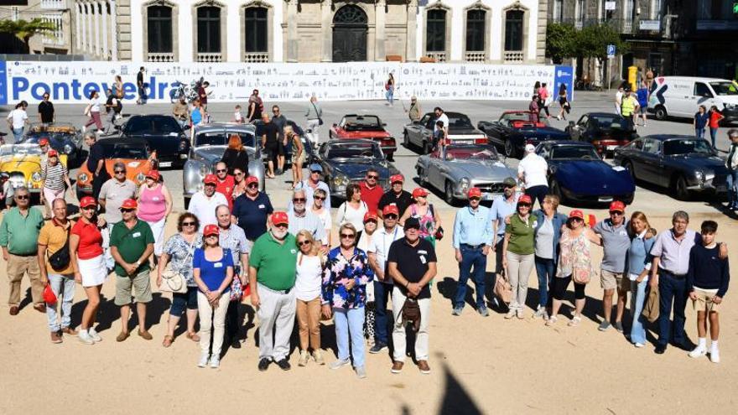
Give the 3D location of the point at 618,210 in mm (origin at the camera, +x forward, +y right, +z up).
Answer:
(10797, 2868, -39)

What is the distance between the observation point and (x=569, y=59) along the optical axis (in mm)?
62750

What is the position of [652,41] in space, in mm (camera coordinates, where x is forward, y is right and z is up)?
(59000, 17780, 10431)

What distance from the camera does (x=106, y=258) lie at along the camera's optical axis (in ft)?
34.5

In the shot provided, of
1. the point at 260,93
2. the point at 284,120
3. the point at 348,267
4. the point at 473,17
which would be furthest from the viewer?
the point at 473,17

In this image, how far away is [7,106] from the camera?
1454 inches

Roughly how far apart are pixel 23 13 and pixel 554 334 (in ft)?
194

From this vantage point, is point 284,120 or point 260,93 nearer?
point 284,120

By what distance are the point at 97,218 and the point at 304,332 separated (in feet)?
9.14

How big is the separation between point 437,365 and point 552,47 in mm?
51351

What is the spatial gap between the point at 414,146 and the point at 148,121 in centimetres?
800

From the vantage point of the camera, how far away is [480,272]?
11.8m

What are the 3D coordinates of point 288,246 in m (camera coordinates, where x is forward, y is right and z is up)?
(9.55, -0.81, -0.40)

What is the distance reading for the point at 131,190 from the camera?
13023 millimetres

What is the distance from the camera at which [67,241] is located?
1043cm

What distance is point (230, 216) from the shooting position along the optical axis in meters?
10.1

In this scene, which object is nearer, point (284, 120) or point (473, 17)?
point (284, 120)

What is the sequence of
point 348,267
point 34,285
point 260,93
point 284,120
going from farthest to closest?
point 260,93, point 284,120, point 34,285, point 348,267

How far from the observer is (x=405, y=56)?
51.0m

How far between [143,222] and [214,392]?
7.98ft

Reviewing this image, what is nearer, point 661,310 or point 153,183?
point 661,310

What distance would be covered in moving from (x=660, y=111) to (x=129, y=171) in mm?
25637

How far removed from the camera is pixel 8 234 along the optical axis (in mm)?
11070
